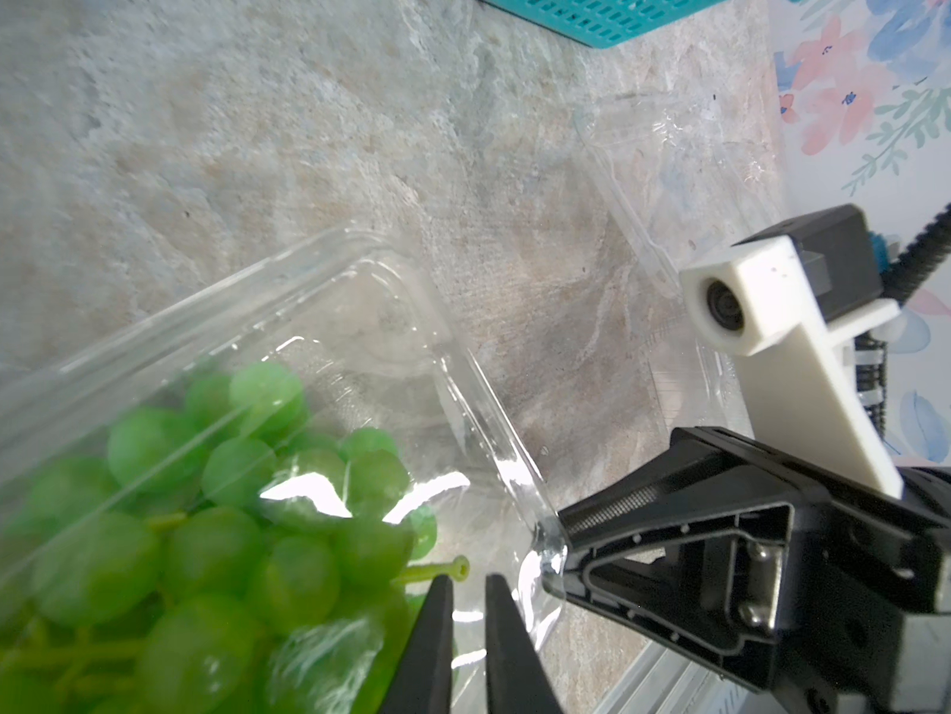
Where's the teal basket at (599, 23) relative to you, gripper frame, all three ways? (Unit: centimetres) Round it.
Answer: right by 8 cm, up by 15 cm, forward by 23 cm
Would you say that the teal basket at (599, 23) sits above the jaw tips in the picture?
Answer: yes
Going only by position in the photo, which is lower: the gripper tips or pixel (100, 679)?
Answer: pixel (100, 679)
